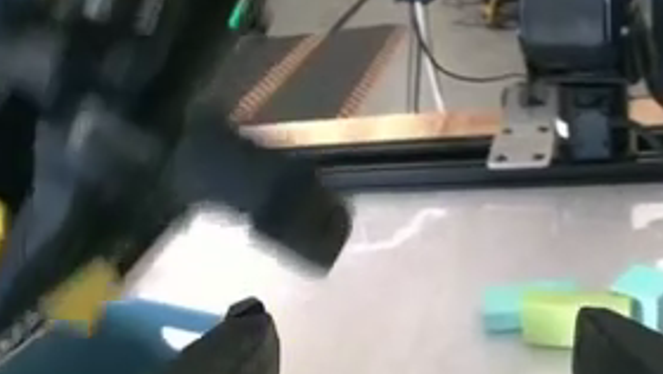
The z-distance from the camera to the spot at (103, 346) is 44.1 centimeters.
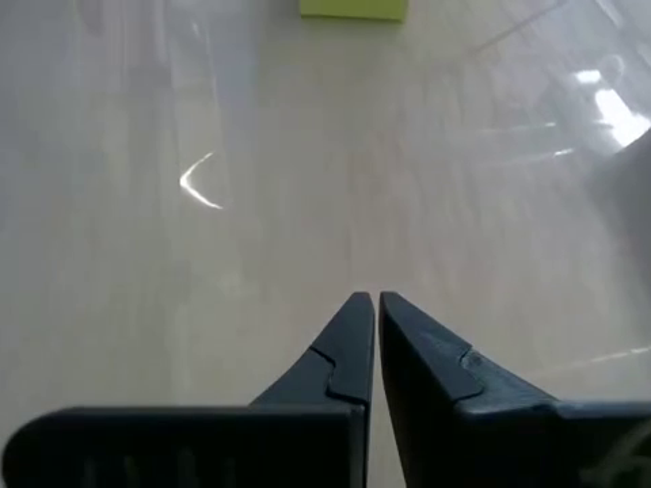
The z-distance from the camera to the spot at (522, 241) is 18.3 centimeters.
